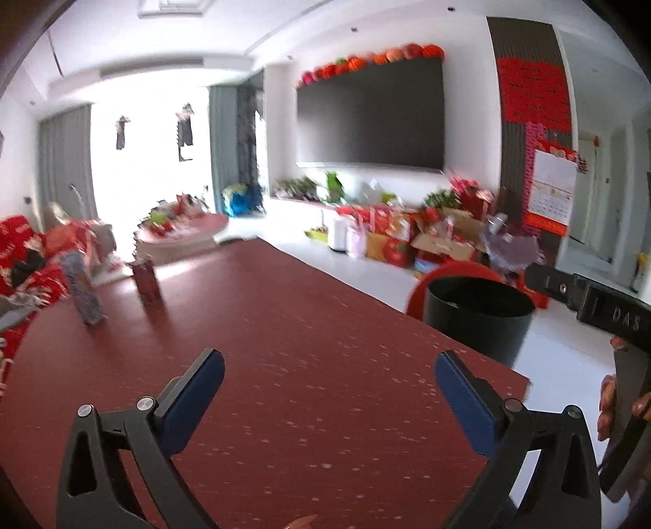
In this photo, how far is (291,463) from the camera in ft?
0.562

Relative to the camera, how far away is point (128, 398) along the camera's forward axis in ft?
0.678

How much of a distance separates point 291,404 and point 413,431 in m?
0.124

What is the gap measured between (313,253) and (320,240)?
12.21 inches

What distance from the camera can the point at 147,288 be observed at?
382mm

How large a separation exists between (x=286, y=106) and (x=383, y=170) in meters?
1.733

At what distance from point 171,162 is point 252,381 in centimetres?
481.4

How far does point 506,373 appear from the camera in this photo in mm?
237

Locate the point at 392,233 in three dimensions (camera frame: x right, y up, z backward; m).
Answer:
(0.475, 0.334, -1.776)

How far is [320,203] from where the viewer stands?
255.2 centimetres

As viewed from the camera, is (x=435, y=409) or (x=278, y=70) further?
(x=278, y=70)

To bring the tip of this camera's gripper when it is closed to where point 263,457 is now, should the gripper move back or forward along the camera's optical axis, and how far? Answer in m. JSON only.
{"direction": "forward", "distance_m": 0.044}

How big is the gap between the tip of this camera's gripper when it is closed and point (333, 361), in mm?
169

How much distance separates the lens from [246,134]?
3193mm

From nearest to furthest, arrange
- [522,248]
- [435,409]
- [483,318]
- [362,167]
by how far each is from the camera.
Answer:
1. [435,409]
2. [483,318]
3. [522,248]
4. [362,167]

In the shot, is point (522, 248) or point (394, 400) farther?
point (522, 248)

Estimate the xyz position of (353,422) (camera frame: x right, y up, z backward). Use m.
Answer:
(0.024, -0.136, -0.211)

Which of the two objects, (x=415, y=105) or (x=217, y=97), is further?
(x=217, y=97)

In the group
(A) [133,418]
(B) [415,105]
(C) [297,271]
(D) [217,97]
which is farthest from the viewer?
(D) [217,97]

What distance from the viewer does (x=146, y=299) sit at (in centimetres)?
38.9

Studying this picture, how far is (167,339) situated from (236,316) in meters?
0.118

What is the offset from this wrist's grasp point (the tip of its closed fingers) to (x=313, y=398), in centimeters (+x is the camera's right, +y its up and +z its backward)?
(-1.4, -8.7, -10.8)

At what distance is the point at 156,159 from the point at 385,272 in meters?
4.274

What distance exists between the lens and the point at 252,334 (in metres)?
0.333

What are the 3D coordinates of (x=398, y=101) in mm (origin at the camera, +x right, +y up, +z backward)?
(593, 1491, -1674)

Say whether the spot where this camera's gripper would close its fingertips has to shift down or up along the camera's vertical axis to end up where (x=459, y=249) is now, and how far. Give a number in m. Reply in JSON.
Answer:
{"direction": "up", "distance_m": 0.222}

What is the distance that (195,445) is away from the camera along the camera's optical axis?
0.574ft
